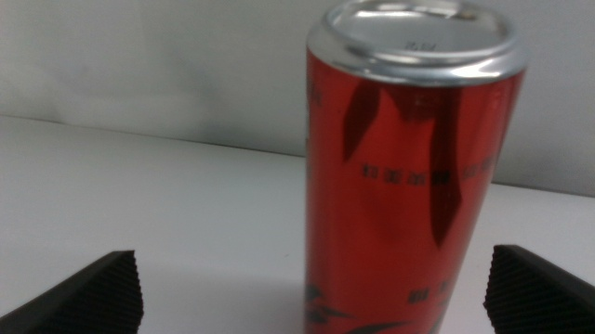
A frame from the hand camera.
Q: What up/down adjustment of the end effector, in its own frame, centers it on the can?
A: up 5.9 cm
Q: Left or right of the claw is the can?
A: right
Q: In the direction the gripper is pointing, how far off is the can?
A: 1.9 cm
